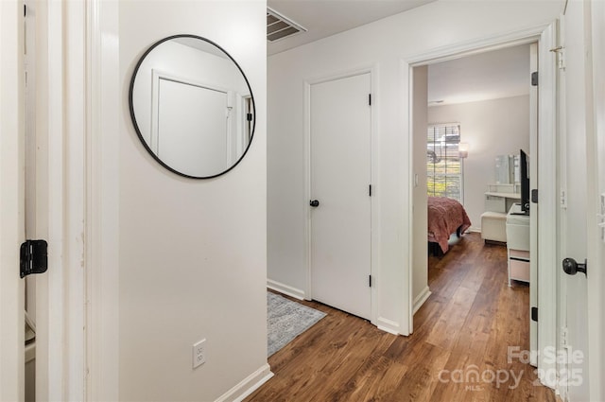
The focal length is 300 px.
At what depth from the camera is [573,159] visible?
4.17ft

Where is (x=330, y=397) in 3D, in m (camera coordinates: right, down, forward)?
(0.16, 1.10, 1.69)

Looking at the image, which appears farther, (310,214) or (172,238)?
(310,214)

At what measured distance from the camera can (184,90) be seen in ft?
4.37

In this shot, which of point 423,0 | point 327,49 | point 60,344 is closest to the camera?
point 60,344

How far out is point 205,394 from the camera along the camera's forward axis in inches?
58.4

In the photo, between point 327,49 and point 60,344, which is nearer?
point 60,344

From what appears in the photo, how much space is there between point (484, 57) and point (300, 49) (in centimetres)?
230

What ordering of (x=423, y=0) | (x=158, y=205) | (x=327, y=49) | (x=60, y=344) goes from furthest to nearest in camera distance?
(x=327, y=49) → (x=423, y=0) → (x=158, y=205) → (x=60, y=344)

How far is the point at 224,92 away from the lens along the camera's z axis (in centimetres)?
149

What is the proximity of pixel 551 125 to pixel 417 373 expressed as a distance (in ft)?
5.46

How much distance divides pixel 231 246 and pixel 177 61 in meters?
0.90

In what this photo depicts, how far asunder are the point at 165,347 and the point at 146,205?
24.7 inches

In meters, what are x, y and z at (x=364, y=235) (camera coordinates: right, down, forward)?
(0.52, 0.29, 2.55)

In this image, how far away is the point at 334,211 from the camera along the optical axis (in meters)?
2.73

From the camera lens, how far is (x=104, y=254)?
100 cm

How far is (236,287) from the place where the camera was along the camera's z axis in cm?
163

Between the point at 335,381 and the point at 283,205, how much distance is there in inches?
67.0

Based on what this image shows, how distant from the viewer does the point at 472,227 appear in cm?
603

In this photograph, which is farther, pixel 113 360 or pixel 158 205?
pixel 158 205

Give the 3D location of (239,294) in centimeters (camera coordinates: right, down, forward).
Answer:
(-34, 51, 165)

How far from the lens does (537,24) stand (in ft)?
5.65

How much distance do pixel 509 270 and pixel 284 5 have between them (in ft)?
11.1
